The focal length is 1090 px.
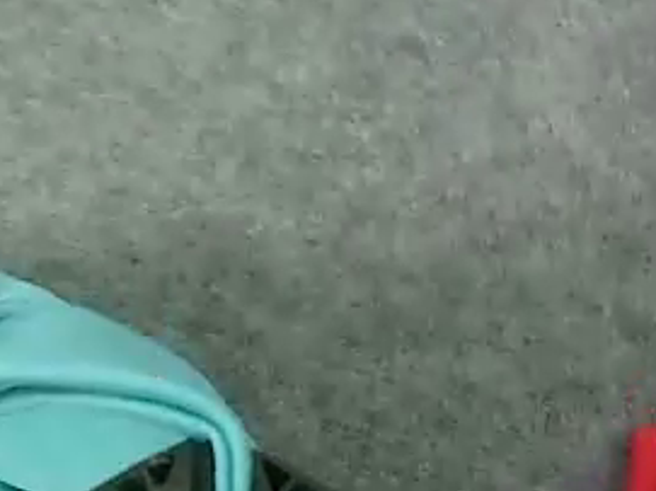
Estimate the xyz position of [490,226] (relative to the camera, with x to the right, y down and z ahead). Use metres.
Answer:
(0.052, -0.006, 0.352)

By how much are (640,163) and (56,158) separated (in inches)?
7.46

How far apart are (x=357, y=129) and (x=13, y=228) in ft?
0.371

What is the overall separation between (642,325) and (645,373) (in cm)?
1.6

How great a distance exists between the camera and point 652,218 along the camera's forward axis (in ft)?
1.180

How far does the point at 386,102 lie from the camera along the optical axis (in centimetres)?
36.1

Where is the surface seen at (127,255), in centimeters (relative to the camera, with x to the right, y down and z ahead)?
(-6.2, 0.3, 33.4)

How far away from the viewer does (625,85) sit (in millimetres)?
373

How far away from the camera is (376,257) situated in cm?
34.4

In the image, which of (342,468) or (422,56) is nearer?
(342,468)

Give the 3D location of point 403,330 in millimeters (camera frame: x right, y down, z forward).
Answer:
(23, 26, 338)

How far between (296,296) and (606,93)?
12.8 centimetres

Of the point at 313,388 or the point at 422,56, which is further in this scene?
the point at 422,56

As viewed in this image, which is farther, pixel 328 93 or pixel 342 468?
pixel 328 93

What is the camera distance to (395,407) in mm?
330

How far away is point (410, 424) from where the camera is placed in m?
0.329

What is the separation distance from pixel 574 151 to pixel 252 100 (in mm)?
107

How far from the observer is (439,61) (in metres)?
0.368

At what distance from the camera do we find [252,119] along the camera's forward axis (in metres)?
0.353

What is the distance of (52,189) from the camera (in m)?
0.337

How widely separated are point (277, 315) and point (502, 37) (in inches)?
4.90
